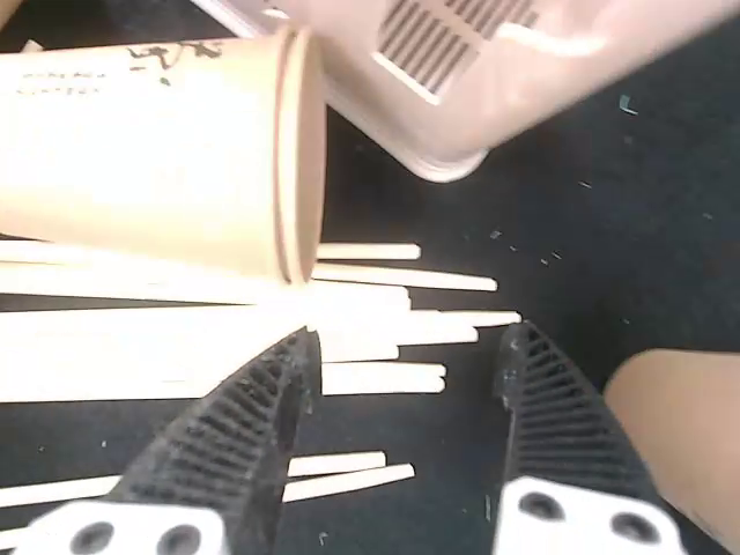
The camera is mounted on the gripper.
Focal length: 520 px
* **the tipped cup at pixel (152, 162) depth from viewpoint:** 13.0 cm
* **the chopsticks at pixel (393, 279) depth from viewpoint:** 20.2 cm
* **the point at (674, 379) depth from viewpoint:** 18.5 cm
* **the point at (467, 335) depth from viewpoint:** 20.6 cm
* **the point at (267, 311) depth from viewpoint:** 19.6 cm
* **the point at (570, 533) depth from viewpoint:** 7.3 cm
